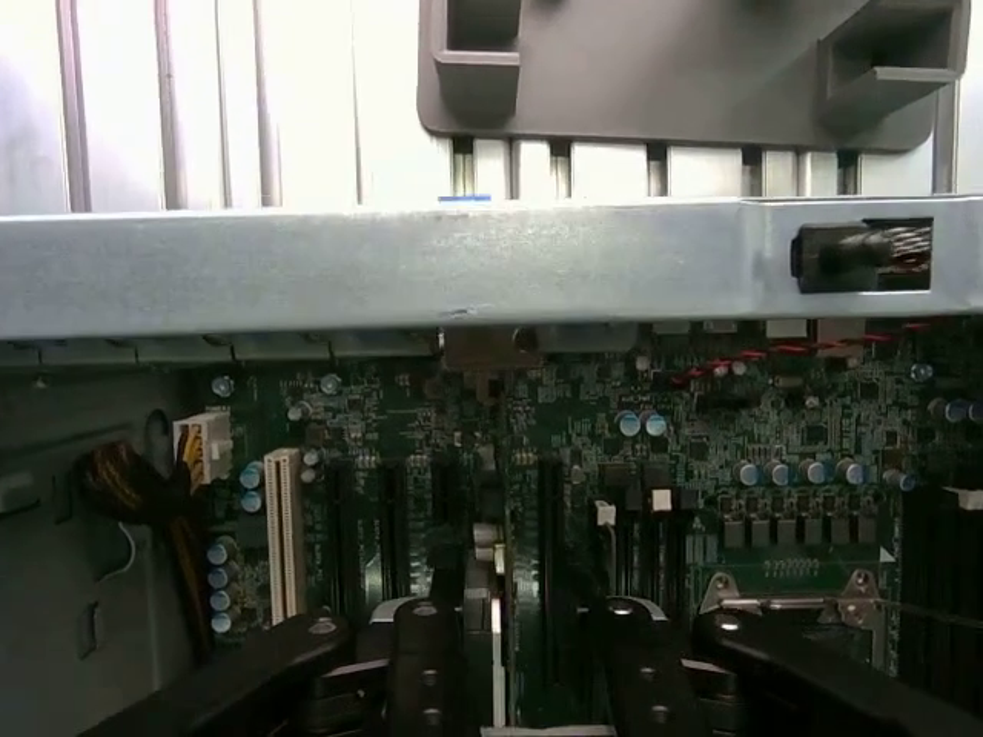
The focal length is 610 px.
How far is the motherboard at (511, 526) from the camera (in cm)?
23.9
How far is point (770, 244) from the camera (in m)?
0.08
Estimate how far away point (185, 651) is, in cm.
22.8
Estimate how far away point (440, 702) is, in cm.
7.7
